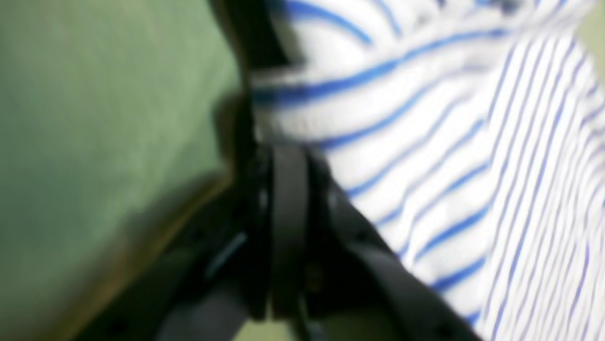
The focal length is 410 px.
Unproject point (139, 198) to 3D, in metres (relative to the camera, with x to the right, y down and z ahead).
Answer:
(-0.041, 0.007, 0.101)

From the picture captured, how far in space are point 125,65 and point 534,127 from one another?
24.9 centimetres

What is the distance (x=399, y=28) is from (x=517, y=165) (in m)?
0.141

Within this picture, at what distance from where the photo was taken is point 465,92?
0.202 meters

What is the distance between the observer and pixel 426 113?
0.174m

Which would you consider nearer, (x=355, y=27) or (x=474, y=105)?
(x=355, y=27)

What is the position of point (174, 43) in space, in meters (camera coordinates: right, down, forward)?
(-0.034, -0.033, 0.108)

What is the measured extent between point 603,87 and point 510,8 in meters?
0.229

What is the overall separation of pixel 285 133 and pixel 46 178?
0.215ft

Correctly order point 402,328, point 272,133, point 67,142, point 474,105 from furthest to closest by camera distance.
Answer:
1. point 474,105
2. point 272,133
3. point 67,142
4. point 402,328

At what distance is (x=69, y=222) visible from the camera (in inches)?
3.53

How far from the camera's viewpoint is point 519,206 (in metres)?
0.253

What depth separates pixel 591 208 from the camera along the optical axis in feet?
1.154

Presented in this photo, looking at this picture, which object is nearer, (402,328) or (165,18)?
(402,328)

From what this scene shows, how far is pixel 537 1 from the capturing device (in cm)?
22.1

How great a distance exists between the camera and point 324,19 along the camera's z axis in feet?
0.423

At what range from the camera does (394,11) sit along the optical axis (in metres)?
0.154

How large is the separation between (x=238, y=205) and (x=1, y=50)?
2.31 inches

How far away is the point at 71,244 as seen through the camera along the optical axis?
9.0 cm

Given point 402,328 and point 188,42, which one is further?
point 188,42

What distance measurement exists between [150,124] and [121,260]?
0.035 metres

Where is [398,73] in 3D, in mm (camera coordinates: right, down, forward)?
(35, -35, 155)

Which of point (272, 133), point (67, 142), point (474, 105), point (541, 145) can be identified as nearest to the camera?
point (67, 142)
